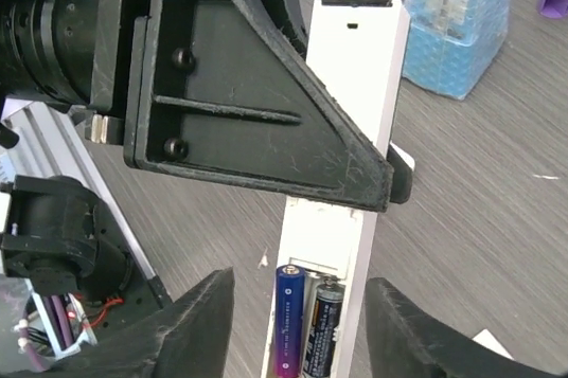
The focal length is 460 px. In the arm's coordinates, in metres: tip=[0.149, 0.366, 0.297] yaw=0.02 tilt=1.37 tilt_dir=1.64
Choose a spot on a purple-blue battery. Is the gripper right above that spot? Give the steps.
Purple-blue battery: at (289, 320)
Spot straight below the gripper: (302, 292)
Gap right in the image ≈ -0.006 m
Gap up in the image ≈ -0.007 m
Image right, in the arm's axes = (cos(yaw), sin(yaw)) = (cos(0.02), sin(0.02)) = (1.000, 0.020)
Image up, in the arm's axes = (-sin(yaw), cos(yaw)) = (-0.020, 1.000)
Move = gap right × image right + gap up × image up = -0.006 × (1.000, 0.020) + (-0.007) × (-0.020, 1.000) = (-0.006, -0.007) m
New position = tip + move = (0.149, 0.366) + (-0.006, -0.007) = (0.143, 0.359) m
Length of the move = √((-0.006)² + (-0.007)²) = 0.009 m
Lined up (within 0.02 m)? 0.009 < 0.02, so yes
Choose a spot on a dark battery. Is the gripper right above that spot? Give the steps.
Dark battery: at (320, 342)
Spot straight below the gripper: (302, 292)
Gap right in the image ≈ 0.004 m
Gap up in the image ≈ -0.014 m
Image right, in the arm's axes = (cos(yaw), sin(yaw)) = (cos(0.02), sin(0.02)) = (1.000, 0.020)
Image up, in the arm's axes = (-sin(yaw), cos(yaw)) = (-0.020, 1.000)
Move = gap right × image right + gap up × image up = 0.004 × (1.000, 0.020) + (-0.014) × (-0.020, 1.000) = (0.004, -0.014) m
New position = tip + move = (0.149, 0.366) + (0.004, -0.014) = (0.153, 0.352) m
Length of the move = √(0.004² + (-0.014)²) = 0.015 m
Lined up (within 0.02 m)? 0.015 < 0.02, so yes
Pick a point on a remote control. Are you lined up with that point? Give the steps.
Remote control: at (334, 243)
Spot straight below the gripper: (302, 292)
Gap right in the image ≈ 0.012 m
Gap up in the image ≈ 0.015 m
Image right, in the arm's axes = (cos(yaw), sin(yaw)) = (cos(0.02), sin(0.02)) = (1.000, 0.020)
Image up, in the arm's axes = (-sin(yaw), cos(yaw)) = (-0.020, 1.000)
Move = gap right × image right + gap up × image up = 0.012 × (1.000, 0.020) + 0.015 × (-0.020, 1.000) = (0.012, 0.015) m
New position = tip + move = (0.149, 0.366) + (0.012, 0.015) = (0.161, 0.381) m
Length of the move = √(0.012² + 0.015²) = 0.019 m
Lined up (within 0.02 m)? 0.019 < 0.02, so yes
